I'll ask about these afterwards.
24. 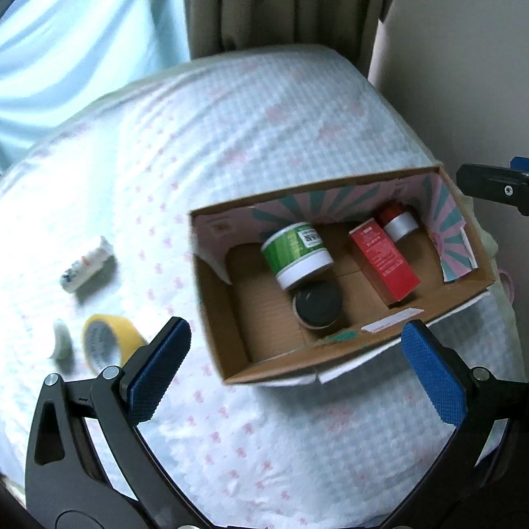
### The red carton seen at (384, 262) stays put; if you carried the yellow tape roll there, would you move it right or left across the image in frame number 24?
right

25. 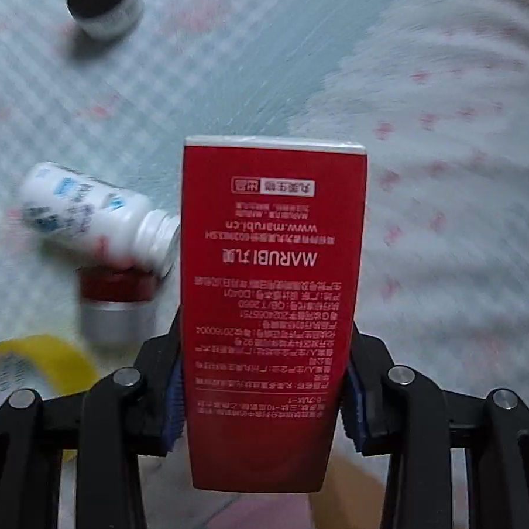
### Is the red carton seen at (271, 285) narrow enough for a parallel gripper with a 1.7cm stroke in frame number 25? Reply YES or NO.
NO

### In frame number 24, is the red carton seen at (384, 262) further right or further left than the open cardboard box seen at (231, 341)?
right

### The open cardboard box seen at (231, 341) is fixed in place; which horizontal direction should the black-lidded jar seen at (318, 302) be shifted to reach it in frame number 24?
left

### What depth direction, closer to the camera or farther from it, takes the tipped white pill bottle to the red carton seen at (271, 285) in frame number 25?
closer

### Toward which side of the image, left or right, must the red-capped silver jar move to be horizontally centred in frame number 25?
right

